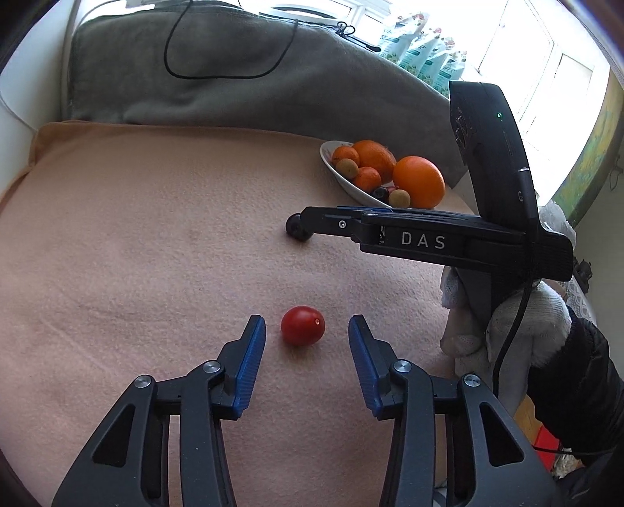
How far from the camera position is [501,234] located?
0.259ft

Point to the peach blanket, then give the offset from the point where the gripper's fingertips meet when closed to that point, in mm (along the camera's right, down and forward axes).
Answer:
[156, 234], offset (-119, -54, 31)

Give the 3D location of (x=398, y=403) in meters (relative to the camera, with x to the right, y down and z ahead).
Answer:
(0.029, 0.046, 0.063)

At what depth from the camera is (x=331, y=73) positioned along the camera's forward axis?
25.7 centimetres

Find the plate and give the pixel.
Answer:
[332, 164]

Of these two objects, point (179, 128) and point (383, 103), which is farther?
point (383, 103)

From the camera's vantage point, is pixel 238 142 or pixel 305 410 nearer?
pixel 305 410

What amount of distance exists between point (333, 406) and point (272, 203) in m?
0.19

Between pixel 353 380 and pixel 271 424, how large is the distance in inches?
2.29

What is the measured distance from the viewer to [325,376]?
13.2 centimetres

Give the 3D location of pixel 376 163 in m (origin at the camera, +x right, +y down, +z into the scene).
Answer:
(0.090, -0.127, 0.290)

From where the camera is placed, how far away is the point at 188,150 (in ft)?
0.81

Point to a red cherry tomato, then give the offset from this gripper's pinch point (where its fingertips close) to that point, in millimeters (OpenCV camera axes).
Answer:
(303, 326), offset (-2, 2, -1)

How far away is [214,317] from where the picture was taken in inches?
5.35

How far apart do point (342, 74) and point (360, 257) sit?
264 millimetres

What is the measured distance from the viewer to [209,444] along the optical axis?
4.4 cm

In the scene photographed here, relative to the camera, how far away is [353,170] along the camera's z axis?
0.26 metres

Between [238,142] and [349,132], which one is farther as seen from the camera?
[349,132]

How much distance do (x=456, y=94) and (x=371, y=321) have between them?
0.16 m

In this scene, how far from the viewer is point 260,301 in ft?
0.51
